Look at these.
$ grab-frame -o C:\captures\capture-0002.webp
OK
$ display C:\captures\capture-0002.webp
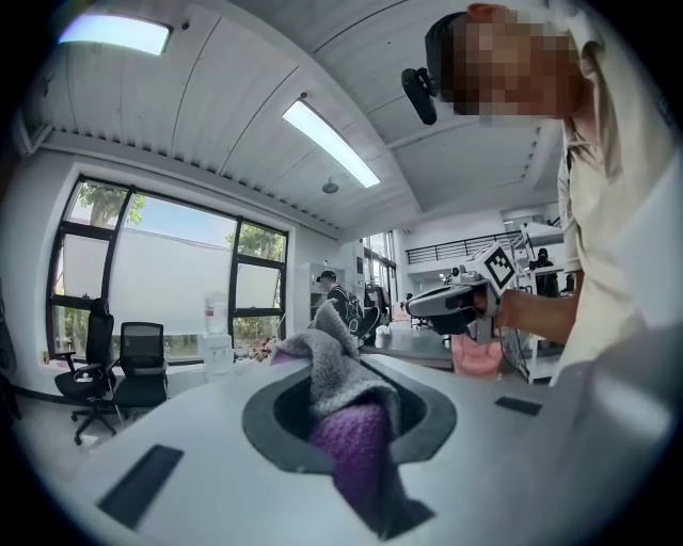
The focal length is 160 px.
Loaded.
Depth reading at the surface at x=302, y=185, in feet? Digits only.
7.1
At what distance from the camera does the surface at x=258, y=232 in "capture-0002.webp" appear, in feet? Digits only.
8.5
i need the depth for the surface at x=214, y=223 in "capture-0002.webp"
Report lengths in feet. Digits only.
6.7
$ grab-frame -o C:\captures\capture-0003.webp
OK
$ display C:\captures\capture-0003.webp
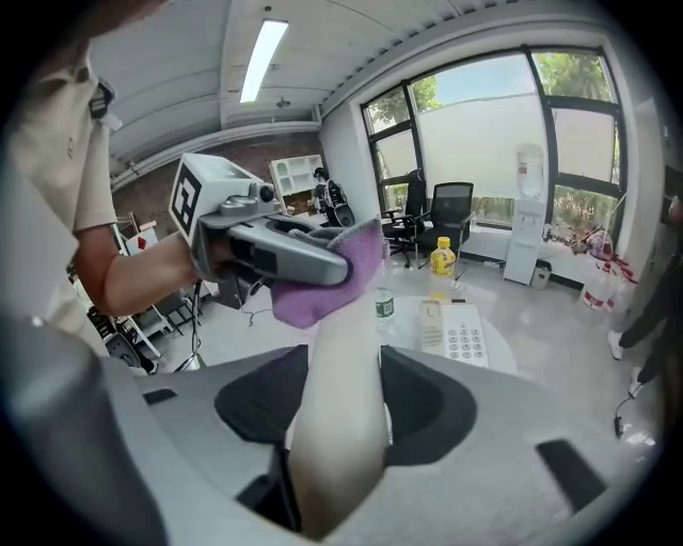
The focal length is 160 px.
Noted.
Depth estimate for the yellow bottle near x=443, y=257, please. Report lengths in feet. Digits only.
1.2
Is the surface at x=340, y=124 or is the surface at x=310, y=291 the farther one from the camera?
surface at x=340, y=124
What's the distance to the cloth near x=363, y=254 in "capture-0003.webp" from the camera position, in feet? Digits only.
0.4
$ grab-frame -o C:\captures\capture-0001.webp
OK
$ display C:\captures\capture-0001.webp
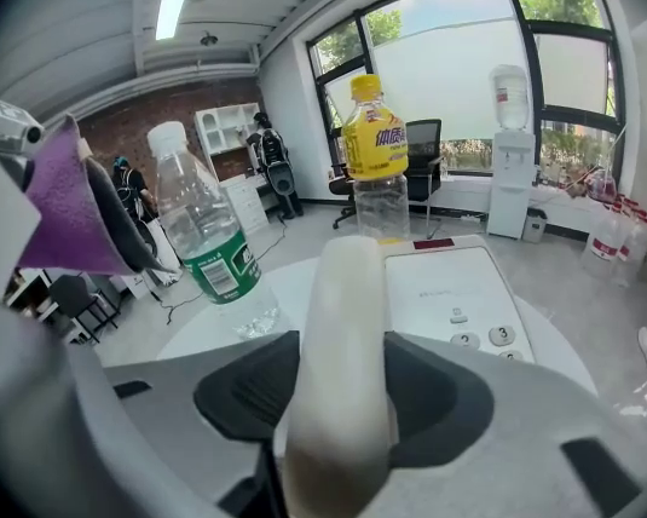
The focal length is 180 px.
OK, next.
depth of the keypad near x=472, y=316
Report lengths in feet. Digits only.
0.3
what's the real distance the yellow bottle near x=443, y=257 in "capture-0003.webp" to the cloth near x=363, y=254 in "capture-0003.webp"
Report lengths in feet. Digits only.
1.1
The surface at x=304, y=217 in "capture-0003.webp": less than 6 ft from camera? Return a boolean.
False
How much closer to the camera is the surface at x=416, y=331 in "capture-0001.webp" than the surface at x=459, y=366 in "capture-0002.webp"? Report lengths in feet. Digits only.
4.6
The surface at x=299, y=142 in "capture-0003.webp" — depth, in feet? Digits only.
9.2
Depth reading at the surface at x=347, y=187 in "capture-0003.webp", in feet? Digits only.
10.3
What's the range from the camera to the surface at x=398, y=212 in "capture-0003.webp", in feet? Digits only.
9.0
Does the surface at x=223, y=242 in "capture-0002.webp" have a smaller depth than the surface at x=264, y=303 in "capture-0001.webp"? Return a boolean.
False
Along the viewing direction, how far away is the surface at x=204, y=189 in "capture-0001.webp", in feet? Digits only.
0.5
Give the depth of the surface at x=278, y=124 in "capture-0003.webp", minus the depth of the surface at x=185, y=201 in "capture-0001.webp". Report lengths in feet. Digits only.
6.6
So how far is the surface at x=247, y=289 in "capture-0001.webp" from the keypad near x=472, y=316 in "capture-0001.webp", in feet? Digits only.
0.6
